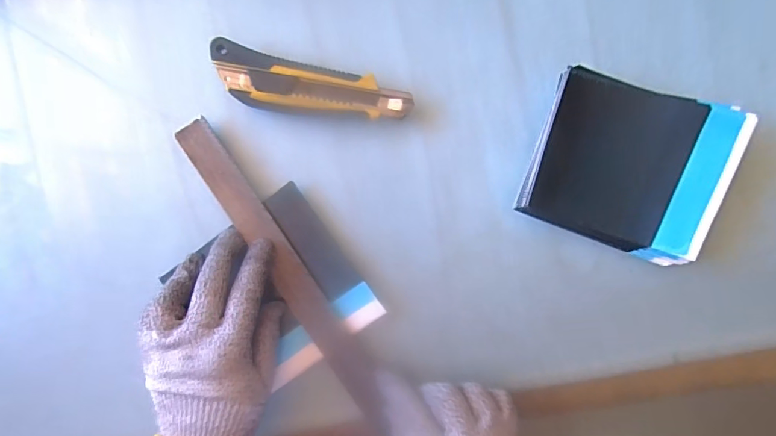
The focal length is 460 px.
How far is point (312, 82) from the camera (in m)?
0.335
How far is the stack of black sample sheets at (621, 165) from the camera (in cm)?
32.7
